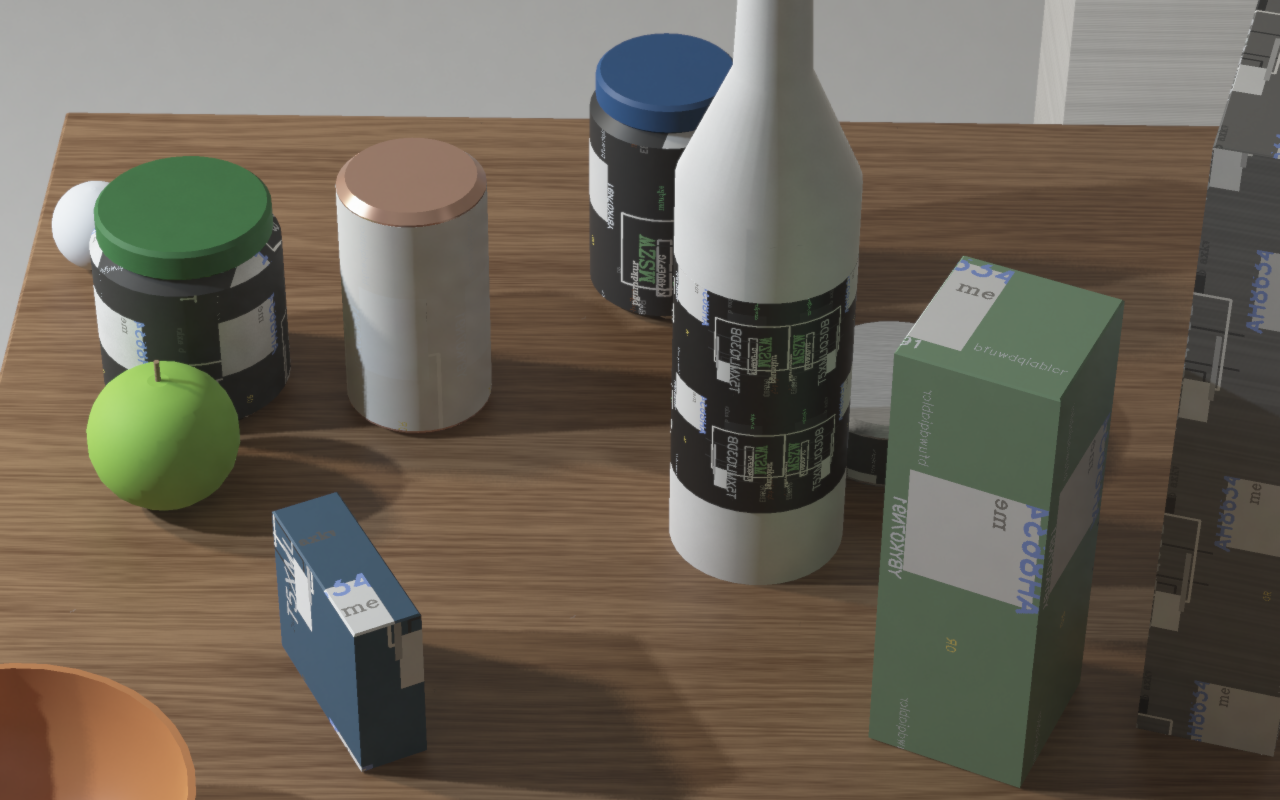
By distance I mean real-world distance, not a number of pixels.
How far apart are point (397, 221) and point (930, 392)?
30.0 centimetres

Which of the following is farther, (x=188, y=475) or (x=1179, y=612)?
(x=188, y=475)

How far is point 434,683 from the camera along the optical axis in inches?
56.35

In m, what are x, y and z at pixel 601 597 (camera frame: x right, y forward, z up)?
(-0.016, 1.475, -0.084)

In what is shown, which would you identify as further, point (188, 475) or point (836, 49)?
point (836, 49)

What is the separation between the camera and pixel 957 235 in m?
1.687

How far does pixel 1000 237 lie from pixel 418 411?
31.9 centimetres

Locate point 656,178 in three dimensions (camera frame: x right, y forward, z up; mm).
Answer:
(8, 1575, 101)

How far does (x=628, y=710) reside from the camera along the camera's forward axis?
141.9 cm

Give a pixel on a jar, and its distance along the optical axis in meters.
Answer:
(192,276), 1.507 meters

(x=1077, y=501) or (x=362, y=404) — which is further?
(x=362, y=404)

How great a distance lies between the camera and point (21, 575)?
1483 mm

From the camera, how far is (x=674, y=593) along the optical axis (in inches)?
58.15

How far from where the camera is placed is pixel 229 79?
3.236 meters

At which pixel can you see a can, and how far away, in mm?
(415,284), 1505 mm

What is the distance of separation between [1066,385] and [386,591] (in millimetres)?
285

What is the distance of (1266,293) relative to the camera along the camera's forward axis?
1267mm

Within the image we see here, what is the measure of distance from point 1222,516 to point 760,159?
0.746 feet

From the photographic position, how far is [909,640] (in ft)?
4.480
